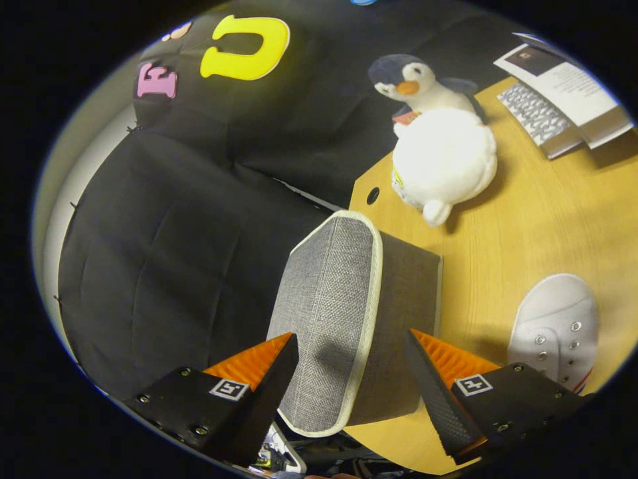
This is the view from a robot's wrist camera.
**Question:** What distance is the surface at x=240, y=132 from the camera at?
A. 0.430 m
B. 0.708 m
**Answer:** B

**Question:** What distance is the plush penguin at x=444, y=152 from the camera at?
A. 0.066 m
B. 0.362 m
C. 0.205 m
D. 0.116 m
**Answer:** C

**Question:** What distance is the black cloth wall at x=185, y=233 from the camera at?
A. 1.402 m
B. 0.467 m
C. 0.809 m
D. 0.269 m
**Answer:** C

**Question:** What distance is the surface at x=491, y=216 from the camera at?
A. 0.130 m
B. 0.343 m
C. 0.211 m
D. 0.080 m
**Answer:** C

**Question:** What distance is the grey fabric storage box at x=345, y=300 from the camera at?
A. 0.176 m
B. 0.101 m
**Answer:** A

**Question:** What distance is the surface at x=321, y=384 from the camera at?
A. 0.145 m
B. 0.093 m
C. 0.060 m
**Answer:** A

